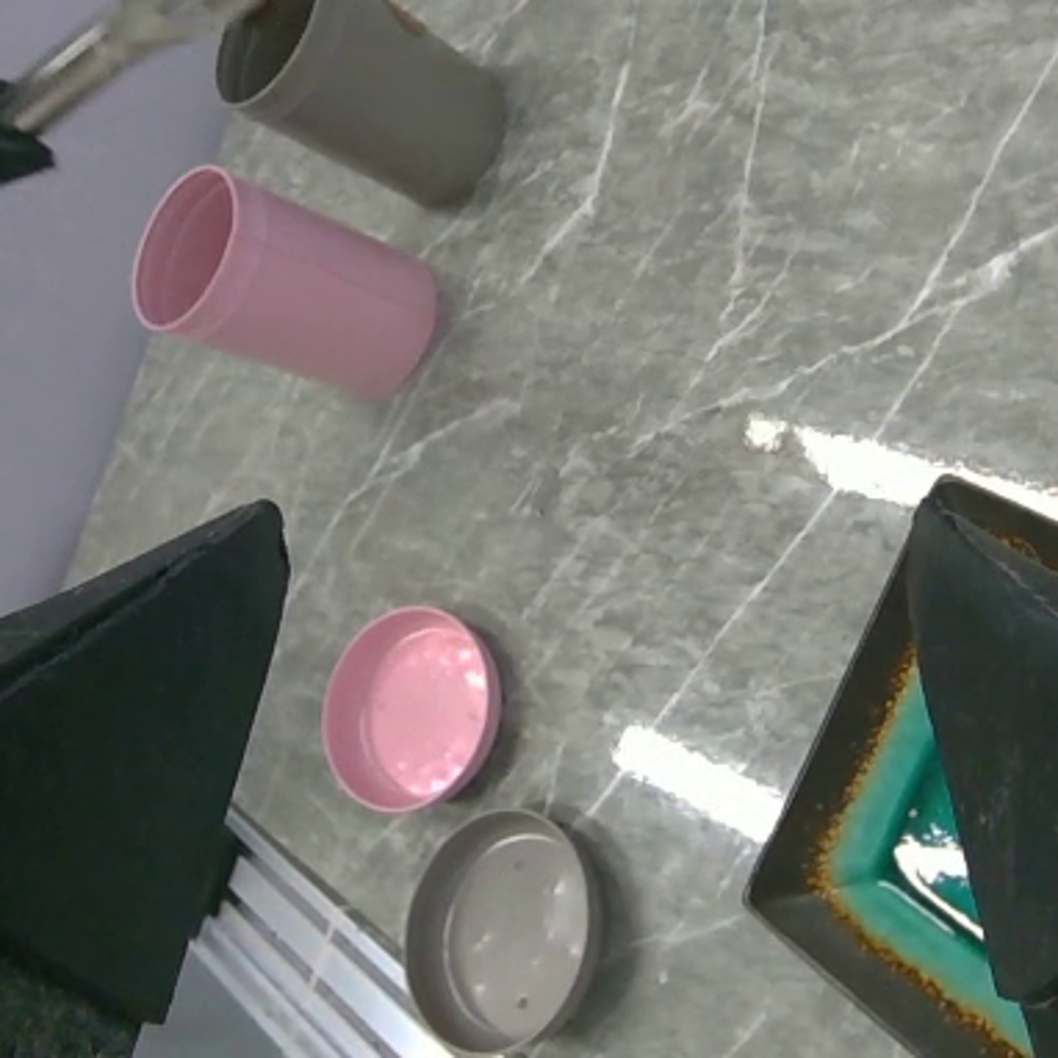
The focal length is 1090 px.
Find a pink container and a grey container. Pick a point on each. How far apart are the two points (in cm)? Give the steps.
Pink container: at (256, 275), depth ≈ 62.2 cm
Grey container: at (328, 67), depth ≈ 63.5 cm
Gap across the image ≈ 12.9 cm
Depth gap = 63.5 - 62.2 = 1.3 cm
Distance = √(gap across the image² + depth gap²) = √(12.9² + 1.3²) = 13.0 cm
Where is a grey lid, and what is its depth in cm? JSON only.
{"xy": [502, 923], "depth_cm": 55.6}
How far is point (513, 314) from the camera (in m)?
0.682
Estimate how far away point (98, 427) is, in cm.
96.7
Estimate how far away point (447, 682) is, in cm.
62.4
